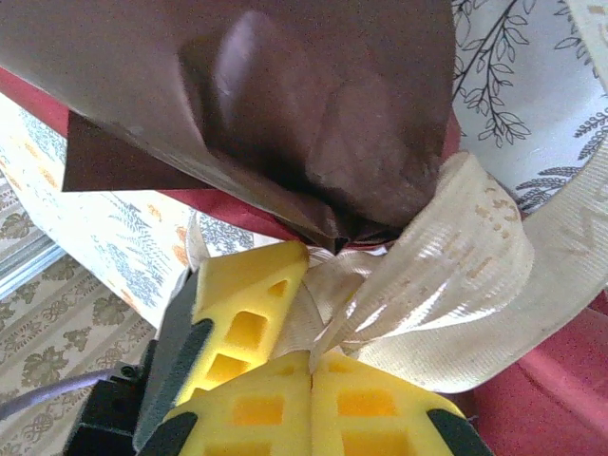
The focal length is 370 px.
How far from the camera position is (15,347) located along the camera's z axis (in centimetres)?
64.2

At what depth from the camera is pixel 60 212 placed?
1.717 feet

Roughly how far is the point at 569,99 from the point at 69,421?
2.536 ft

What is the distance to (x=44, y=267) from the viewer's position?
2.374 ft

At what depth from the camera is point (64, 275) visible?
72.8 cm

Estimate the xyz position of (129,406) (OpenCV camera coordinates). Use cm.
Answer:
(-6.3, 6.4, 13.1)

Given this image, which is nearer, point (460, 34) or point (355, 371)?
point (355, 371)

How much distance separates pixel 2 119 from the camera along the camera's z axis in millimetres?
409

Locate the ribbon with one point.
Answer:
(465,256)

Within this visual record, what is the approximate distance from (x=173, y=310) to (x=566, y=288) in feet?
0.427

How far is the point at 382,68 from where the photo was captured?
0.089 m

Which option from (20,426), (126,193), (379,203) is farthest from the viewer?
(20,426)

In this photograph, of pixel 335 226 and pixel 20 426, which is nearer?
pixel 335 226

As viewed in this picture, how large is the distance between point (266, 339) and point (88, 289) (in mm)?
750

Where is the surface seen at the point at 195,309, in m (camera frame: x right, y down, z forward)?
(-0.031, 0.023, 0.104)

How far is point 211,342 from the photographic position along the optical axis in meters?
0.103

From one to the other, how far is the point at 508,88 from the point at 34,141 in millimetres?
452

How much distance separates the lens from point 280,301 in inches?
4.35
